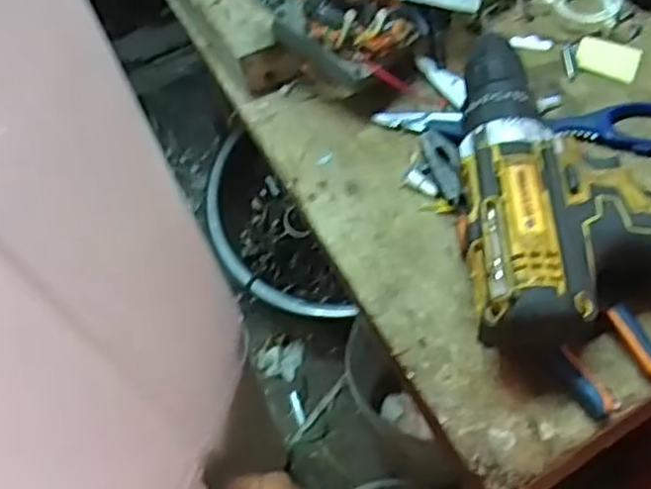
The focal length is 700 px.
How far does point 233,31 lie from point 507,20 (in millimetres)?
192

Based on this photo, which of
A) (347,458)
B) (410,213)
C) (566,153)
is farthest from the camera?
(347,458)

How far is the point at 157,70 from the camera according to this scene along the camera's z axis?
0.872 m

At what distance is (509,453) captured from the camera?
0.346m

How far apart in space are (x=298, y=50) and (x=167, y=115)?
466mm

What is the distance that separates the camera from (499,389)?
36.3 cm

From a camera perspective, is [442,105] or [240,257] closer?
[442,105]

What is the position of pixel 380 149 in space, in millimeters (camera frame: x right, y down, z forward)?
(36, -61, 447)

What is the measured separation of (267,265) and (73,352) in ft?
1.468

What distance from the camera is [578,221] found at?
0.338 m

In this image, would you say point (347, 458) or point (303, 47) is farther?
point (347, 458)

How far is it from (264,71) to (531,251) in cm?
23.7

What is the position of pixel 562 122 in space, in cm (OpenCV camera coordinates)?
(15.2, -7.8, 43.1)

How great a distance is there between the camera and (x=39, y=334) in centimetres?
24.4

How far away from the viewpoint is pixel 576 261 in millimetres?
323

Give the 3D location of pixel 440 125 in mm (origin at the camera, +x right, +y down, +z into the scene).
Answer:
(74, -76, 435)

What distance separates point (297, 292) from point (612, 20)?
1.291 ft

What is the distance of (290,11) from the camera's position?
442mm

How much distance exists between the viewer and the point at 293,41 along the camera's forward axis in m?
0.449

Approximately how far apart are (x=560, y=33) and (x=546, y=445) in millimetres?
290

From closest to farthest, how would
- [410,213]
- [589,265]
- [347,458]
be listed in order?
[589,265]
[410,213]
[347,458]

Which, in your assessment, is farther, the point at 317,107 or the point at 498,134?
the point at 317,107

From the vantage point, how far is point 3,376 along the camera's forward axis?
236 mm
